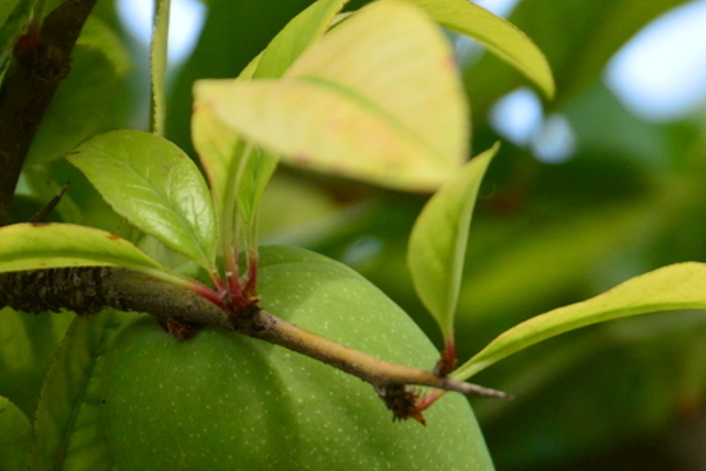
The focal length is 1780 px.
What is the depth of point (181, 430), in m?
0.28
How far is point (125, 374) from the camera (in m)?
0.29
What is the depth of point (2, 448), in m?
0.31
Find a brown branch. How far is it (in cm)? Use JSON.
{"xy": [211, 315], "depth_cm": 27.4}
